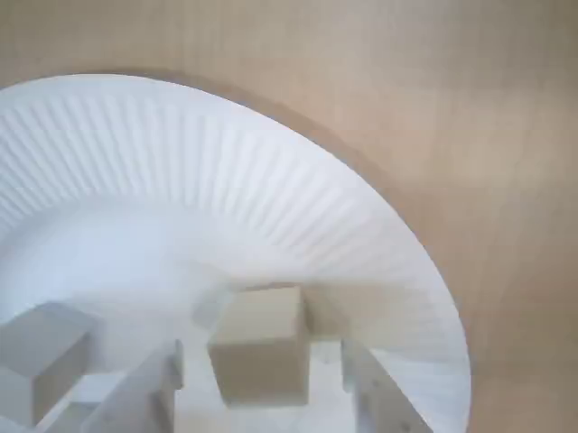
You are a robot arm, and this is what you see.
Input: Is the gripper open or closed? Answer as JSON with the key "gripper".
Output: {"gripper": "open"}
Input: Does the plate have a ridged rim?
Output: Yes, its rim is ridged.
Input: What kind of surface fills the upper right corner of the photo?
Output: It is a light brown surface that looks like wood.
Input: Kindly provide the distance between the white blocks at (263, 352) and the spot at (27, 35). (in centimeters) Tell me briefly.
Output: The 3D distance between the white blocks at (263, 352) and the spot at (27, 35) comes to 12.1 cm.
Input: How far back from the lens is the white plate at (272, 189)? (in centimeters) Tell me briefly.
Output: Relative to the camera, the white plate at (272, 189) sits at a depth of 12.3 cm.
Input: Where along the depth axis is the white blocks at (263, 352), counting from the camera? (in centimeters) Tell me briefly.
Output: The white blocks at (263, 352) is at a depth of 10.7 cm.
